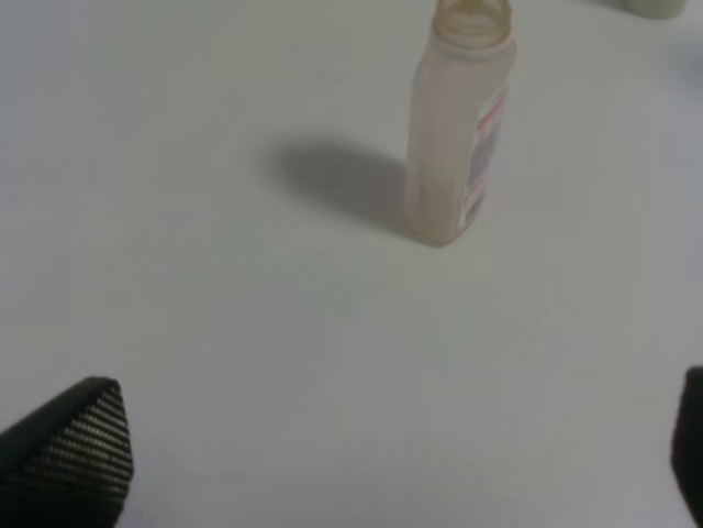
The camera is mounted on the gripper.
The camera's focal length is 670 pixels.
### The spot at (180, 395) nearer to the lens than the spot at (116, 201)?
Yes.

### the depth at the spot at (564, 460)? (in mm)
Approx. 310 millimetres.

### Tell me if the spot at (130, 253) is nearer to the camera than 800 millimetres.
Yes.

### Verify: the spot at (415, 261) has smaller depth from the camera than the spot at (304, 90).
Yes.

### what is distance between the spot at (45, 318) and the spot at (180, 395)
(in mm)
Approx. 93 millimetres.

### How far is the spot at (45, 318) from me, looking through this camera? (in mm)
Approx. 364 millimetres.

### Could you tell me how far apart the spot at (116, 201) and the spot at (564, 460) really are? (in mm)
Approx. 295 millimetres.

